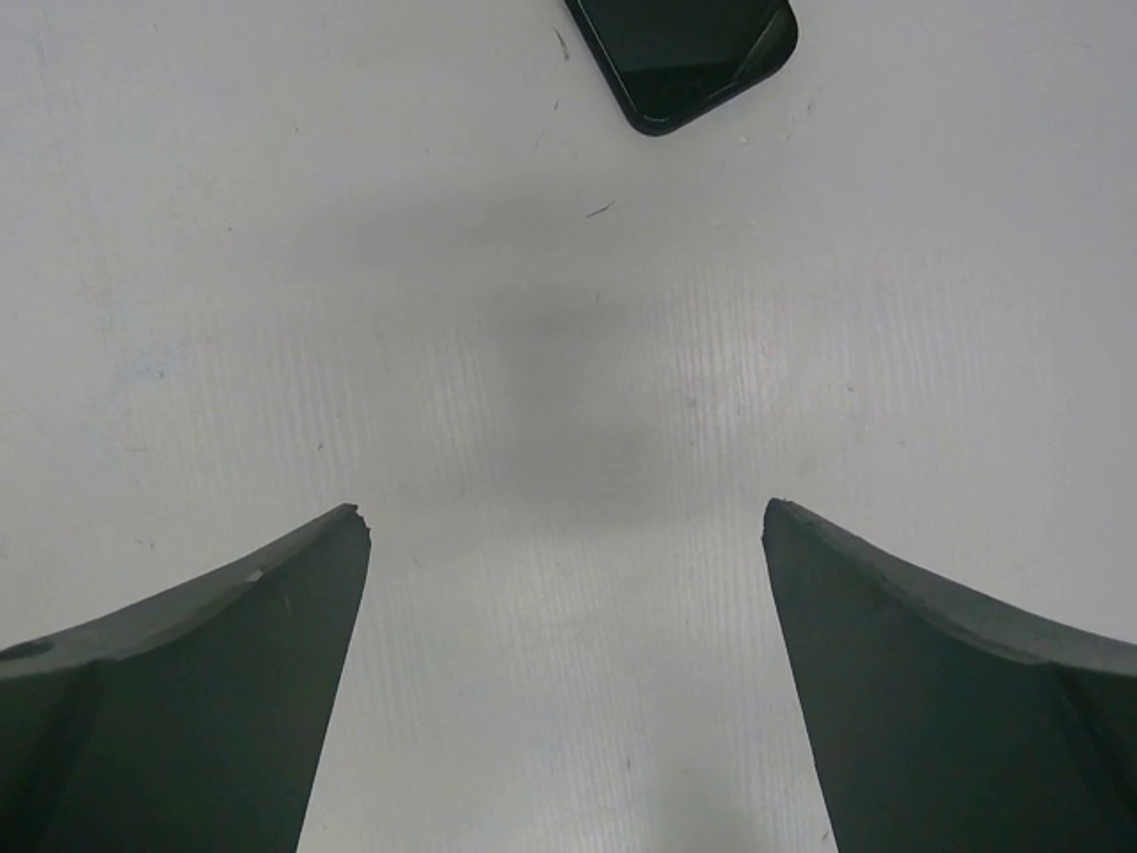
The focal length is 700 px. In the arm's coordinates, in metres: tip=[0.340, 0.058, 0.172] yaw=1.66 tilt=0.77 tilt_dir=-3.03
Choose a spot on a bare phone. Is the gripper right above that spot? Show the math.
Bare phone: at (677, 57)
Going straight down, the gripper lands at: (575, 435)
Error right in the picture: about 0.042 m
Error up in the picture: about 0.157 m
Picture right, in the arm's axes = (cos(yaw), sin(yaw)) = (cos(1.66), sin(1.66)) = (-0.089, 0.996)
Picture up, in the arm's axes = (-sin(yaw), cos(yaw)) = (-0.996, -0.089)
Move = error right * picture right + error up * picture up = 0.042 * (-0.089, 0.996) + 0.157 * (-0.996, -0.089) = (-0.160, 0.028) m
New position = tip + move = (0.340, 0.058) + (-0.160, 0.028) = (0.180, 0.086) m
Distance to move = sqrt((-0.160)^2 + 0.028^2) = 0.162 m
Lined up (within 0.02 m)? 0.162 >= 0.02, so no
